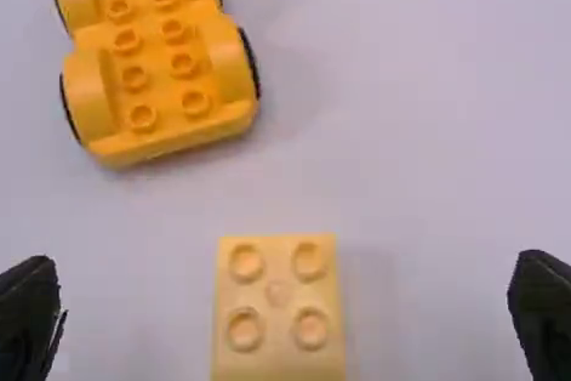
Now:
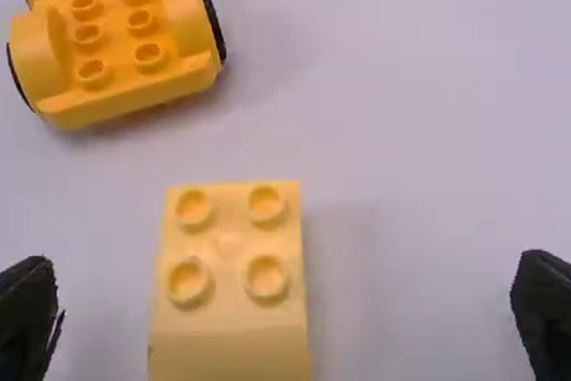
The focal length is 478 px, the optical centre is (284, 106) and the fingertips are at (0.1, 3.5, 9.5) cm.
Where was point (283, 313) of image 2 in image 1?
[325, 357]
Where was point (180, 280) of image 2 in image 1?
[236, 327]
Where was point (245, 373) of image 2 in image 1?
out of view
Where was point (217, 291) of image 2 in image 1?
[269, 337]
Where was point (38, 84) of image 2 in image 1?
[91, 126]
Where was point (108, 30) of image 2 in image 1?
[151, 71]
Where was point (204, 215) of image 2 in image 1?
[255, 267]
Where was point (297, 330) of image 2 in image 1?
[338, 374]
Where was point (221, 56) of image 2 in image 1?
[257, 98]
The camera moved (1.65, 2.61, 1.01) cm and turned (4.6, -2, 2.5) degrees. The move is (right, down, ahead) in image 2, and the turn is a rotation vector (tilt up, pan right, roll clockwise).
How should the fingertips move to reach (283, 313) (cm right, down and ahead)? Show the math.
Same point in image 1: (325, 357)
Lens distortion: small
Corrected for the turn = (325, 357) rotated by (-4.6, 2, -2.5) degrees = (357, 407)
Shift in y = 407 - 313 = 94 px
Pixels from centre = 407 - 106 = 301 px
Depth = (focal length * move down - pixels from centre * move ahead) / shift = (478 * 2.61 - 301 * 1.01) / 94 = (1247.58 - 304.01) / 94 = 943.57 / 94 = 10.0 cm
Right of the camera = (x - centre x) * depth / focal length = (283 - 284) * 10.0 / 478 = 0.0 cm
Down from the camera = (y - centre y) * depth / focal length = (313 - 106) * 10.0 / 478 = 4.3 cm
From the fingertips = (right, down, depth) - fingertips = (0.0, 4.3, 10.0) - (0.1, 3.5, 9.5) = (-0.1, 0.8, 0.5) cm
Between the fingers? maybe
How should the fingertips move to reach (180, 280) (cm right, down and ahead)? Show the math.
Same point in image 1: (236, 327)
Lens distortion: small
Corrected for the turn = (236, 327) rotated by (-4.6, 2, -2.5) degrees = (262, 376)
Shift in y = 376 - 280 = 96 px
Pixels from centre = 376 - 106 = 270 px
Depth = (focal length * move down - pixels from centre * move ahead) / shift = (478 * 2.61 - 270 * 1.01) / 96 = (1247.58 - 272.7) / 96 = 974.88 / 96 = 10.2 cm
Right of the camera = (x - centre x) * depth / focal length = (180 - 284) * 10.2 / 478 = -2.2 cm
Down from the camera = (y - centre y) * depth / focal length = (280 - 106) * 10.2 / 478 = 3.7 cm
From the fingertips = (right, down, depth) - fingertips = (-2.2, 3.7, 10.2) - (0.1, 3.5, 9.5) = (-2.3, 0.2, 0.7) cm
Between the fingers? maybe
